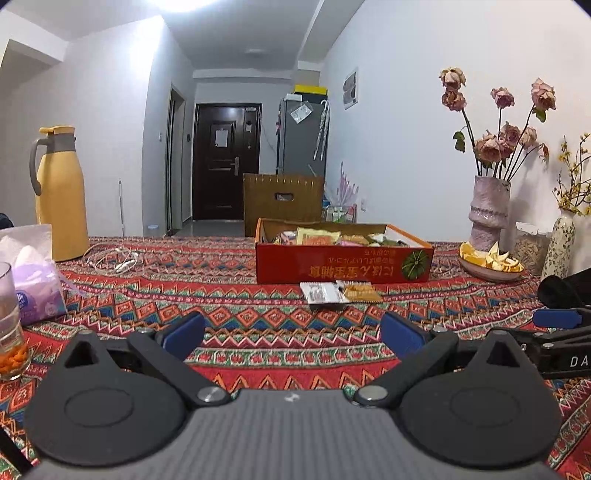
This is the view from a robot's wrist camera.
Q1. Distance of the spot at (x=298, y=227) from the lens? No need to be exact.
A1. 25 inches

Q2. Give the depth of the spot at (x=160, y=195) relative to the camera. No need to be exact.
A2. 121 inches

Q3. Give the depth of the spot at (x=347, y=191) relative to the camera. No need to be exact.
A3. 94 inches

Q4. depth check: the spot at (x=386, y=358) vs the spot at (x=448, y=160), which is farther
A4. the spot at (x=448, y=160)

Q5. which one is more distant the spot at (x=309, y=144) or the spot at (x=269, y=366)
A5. the spot at (x=309, y=144)

